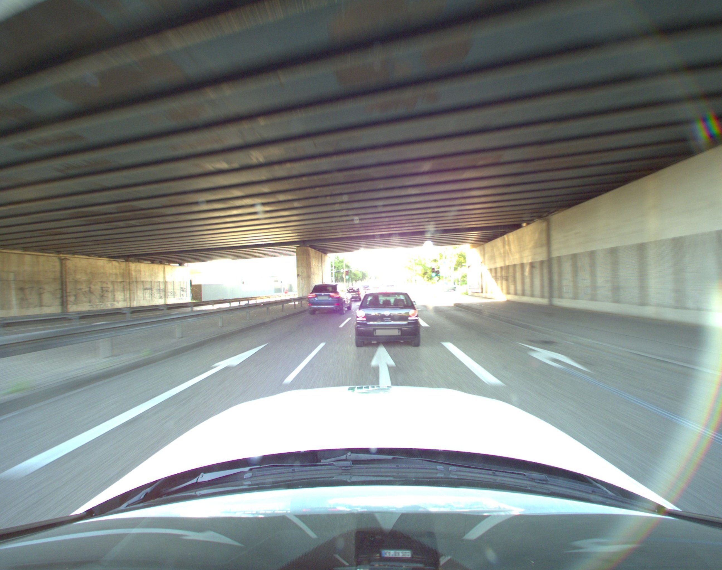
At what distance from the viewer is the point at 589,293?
1108 cm

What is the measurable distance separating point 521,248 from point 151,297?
36016 millimetres

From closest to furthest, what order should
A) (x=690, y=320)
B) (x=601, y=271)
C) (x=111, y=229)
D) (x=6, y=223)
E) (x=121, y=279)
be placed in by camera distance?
1. (x=690, y=320)
2. (x=601, y=271)
3. (x=6, y=223)
4. (x=111, y=229)
5. (x=121, y=279)

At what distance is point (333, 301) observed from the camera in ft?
45.9

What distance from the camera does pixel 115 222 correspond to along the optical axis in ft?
46.3

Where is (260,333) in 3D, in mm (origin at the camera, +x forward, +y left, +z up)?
(9160, 3587, -1658)

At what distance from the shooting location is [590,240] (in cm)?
1091

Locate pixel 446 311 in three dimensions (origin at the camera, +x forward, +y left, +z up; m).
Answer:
(15.19, -4.53, -1.56)

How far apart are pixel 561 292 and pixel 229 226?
1761cm

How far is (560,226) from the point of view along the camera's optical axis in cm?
1281

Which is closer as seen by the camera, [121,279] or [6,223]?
[6,223]

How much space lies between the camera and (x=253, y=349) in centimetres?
667

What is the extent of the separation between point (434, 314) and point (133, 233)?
18305 millimetres

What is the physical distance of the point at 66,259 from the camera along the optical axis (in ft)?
71.5

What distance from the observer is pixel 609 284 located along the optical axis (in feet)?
33.1

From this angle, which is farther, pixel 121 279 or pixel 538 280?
pixel 121 279

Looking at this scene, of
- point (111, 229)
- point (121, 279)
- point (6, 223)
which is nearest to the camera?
point (6, 223)

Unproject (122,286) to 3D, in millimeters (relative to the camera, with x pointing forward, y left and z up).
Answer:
(26636, 24033, -268)

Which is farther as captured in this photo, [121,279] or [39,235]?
[121,279]

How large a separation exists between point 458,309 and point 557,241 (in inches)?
236

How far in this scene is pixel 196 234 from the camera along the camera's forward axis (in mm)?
17140

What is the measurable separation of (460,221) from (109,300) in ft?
104

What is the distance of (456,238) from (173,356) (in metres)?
21.6
